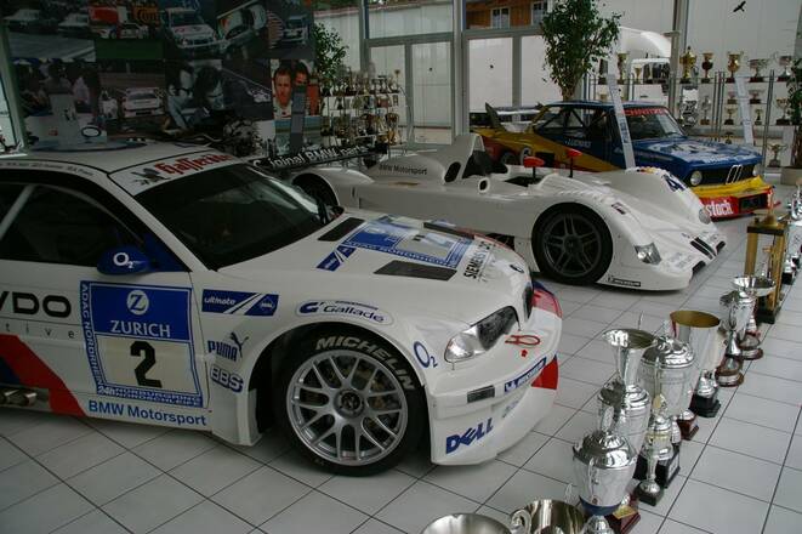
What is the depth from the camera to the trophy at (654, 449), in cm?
228.9
